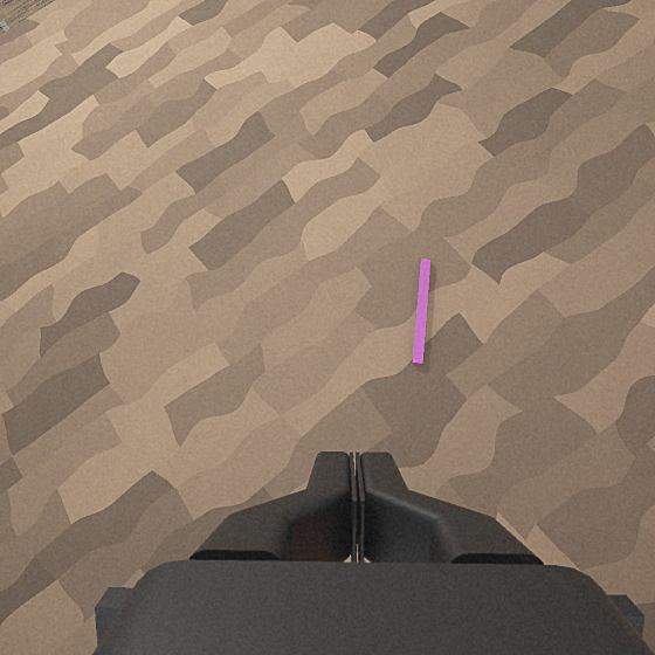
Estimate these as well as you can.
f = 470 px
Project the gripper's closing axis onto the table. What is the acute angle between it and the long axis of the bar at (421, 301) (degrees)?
82 degrees

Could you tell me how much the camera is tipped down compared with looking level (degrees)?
66 degrees

